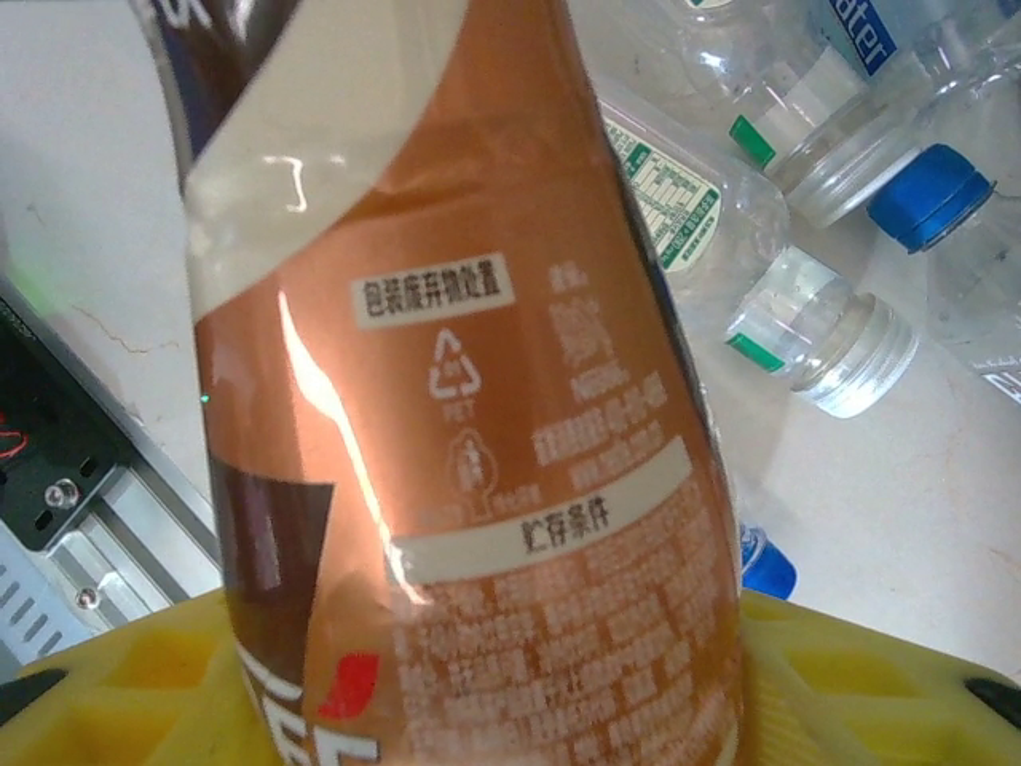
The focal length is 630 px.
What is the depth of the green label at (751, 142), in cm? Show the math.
True size ≈ 1.8 cm
Endpoints: (733, 122), (769, 161)
Apparent size = √((769 - 733)² + (161 - 122)²) = 53 px
Depth = focal length · true size / apparent size = 630 · 1.8 / 53 = 21.4 cm
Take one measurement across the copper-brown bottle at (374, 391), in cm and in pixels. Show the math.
True size ≈ 4.6 cm
Endpoints: (206, 416), (683, 348)
Apparent size = √((683 - 206)² + (416 - 348)²) = 482 px
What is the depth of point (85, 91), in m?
0.297
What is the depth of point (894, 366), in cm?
19.7
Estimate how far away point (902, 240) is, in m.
0.210
